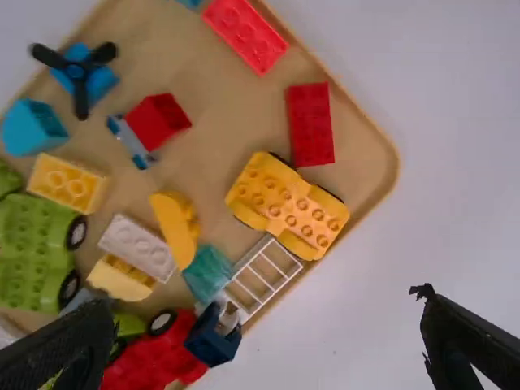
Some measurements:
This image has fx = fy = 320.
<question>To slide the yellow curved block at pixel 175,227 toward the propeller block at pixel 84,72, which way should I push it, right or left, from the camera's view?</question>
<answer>left</answer>
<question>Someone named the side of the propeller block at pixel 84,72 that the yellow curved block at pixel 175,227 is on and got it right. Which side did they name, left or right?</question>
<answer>right</answer>
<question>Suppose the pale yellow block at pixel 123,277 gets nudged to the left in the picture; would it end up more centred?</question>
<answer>no</answer>
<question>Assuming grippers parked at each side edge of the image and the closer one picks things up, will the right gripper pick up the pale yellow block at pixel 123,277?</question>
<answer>no</answer>
